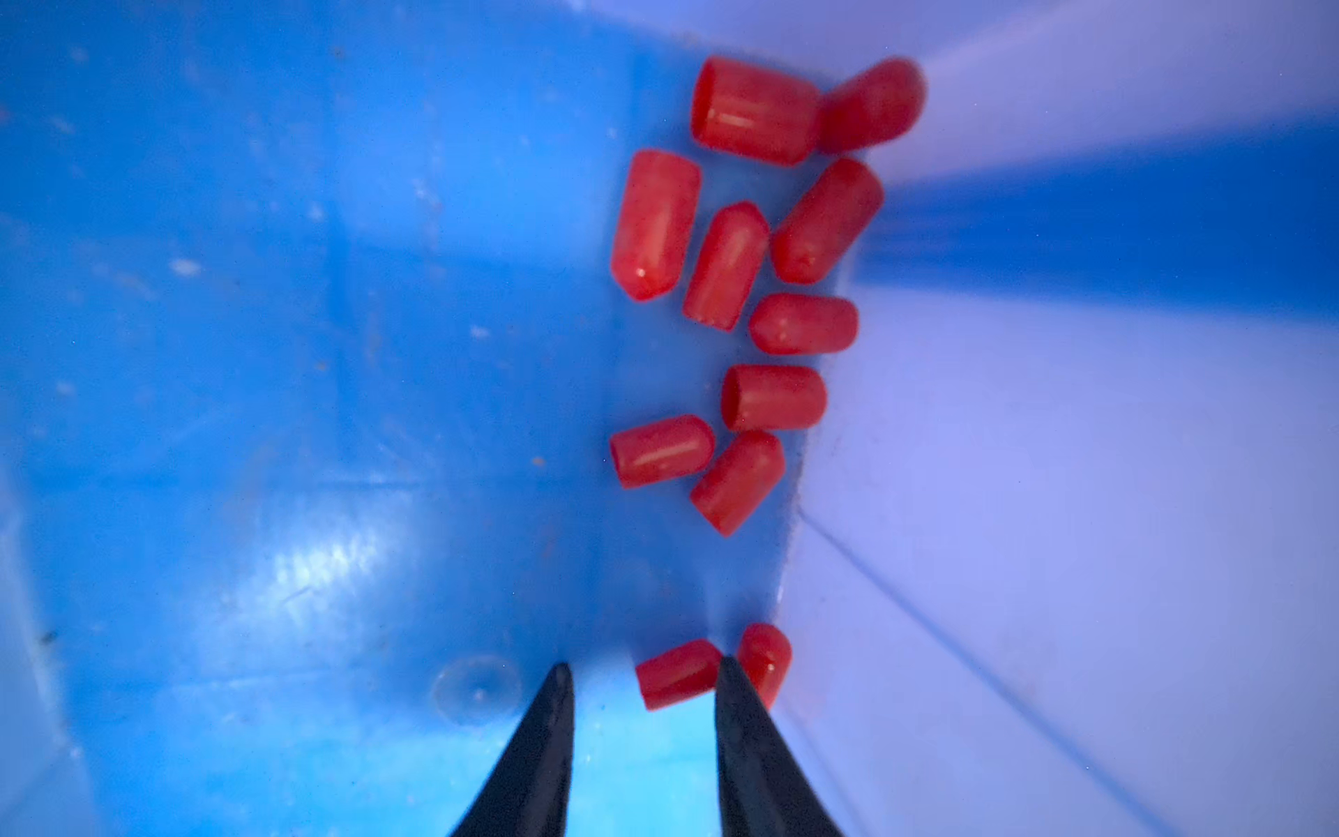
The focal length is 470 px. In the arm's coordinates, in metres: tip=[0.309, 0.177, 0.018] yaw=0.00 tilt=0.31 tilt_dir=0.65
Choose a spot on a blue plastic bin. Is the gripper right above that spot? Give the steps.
Blue plastic bin: at (332, 356)
Spot straight below the gripper: (646, 671)
Error right in the picture ≈ -0.049 m
Error up in the picture ≈ 0.063 m
Picture right, in the arm's axes = (cos(yaw), sin(yaw)) = (cos(0.00), sin(0.00)) = (1.000, 0.000)
Picture up, in the arm's axes = (-sin(yaw), cos(yaw)) = (0.000, 1.000)
Move = error right * picture right + error up * picture up = -0.049 * (1.000, 0.000) + 0.063 * (0.000, 1.000) = (-0.049, 0.063) m
Target = tip + move = (0.309, 0.177) + (-0.049, 0.063) = (0.260, 0.240) m
Length of the move = sqrt((-0.049)^2 + 0.063^2) = 0.080 m
Lined up (within 0.02 m)? 0.080 >= 0.02, so no
